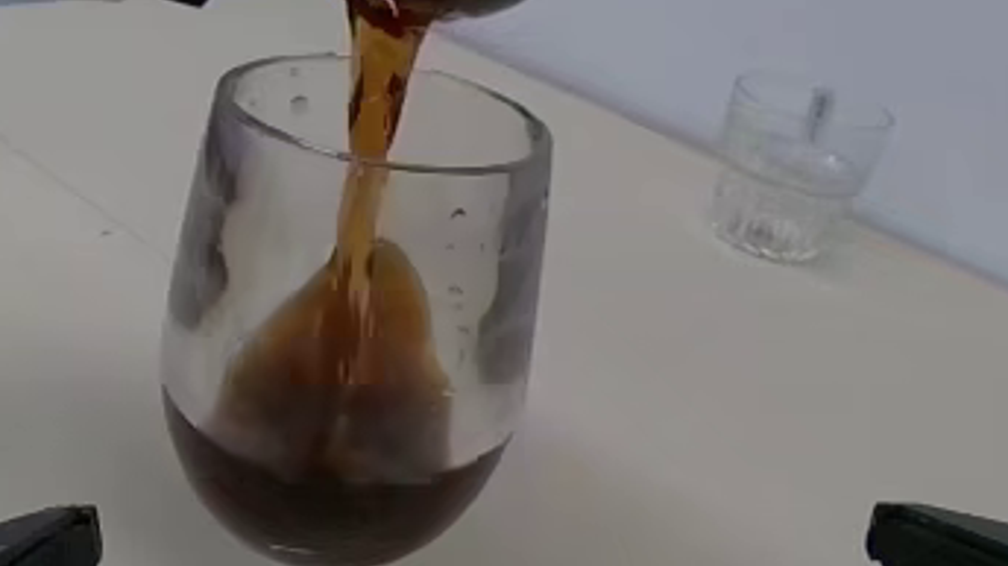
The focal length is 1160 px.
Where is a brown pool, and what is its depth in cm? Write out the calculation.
Pixel: (323, 500)
Edge pixels: (186, 475), (462, 513)
Size in pixels = sqrt((462 - 186)^2 + (513 - 475)^2) = 279 px
True size ≈ 5.4 cm
Distance from the camera = focal length * true size / size in pixels = 1160 * 5.4 / 279 = 22.5 cm
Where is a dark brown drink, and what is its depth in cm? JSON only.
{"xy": [376, 83], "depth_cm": 21.2}
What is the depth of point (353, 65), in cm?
21.4
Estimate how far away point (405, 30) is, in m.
0.20
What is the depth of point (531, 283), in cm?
21.0
